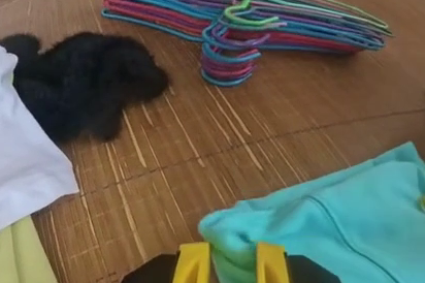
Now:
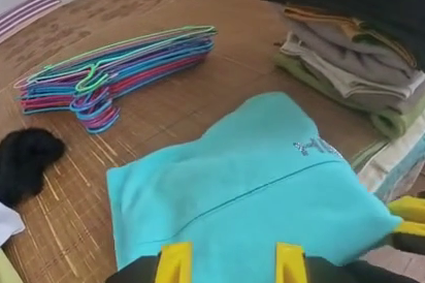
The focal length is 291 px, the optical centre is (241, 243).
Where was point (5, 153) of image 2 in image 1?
[77, 59]
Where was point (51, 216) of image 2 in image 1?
[128, 190]
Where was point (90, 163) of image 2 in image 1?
[204, 128]
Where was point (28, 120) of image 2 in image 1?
[108, 25]
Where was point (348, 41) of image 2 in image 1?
out of view
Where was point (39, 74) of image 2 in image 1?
out of view
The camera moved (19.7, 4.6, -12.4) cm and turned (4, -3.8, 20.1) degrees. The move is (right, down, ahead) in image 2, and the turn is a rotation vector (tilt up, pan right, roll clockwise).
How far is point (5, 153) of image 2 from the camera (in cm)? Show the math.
Same point in image 1: (77, 59)
Lens distortion: too large to triangulate
Depth by eye ~ 38.7 cm
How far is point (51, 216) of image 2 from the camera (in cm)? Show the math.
Same point in image 1: (128, 190)
Lens distortion: too large to triangulate
Depth by eye ~ 39.3 cm
